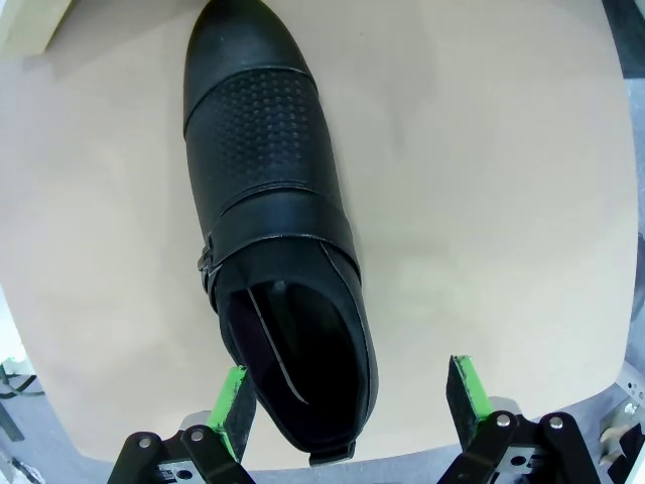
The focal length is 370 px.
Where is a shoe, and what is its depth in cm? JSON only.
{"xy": [277, 242], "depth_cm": 14.4}
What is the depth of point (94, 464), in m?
1.560
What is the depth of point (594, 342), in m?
0.254
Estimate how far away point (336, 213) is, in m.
0.169
